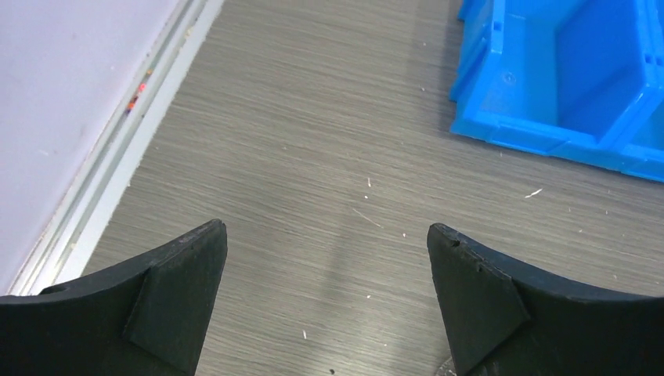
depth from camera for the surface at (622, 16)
34.5 cm
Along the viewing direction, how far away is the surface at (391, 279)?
33.4 cm
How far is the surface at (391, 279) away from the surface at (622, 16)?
35.8 cm
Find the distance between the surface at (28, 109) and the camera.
31.4 cm
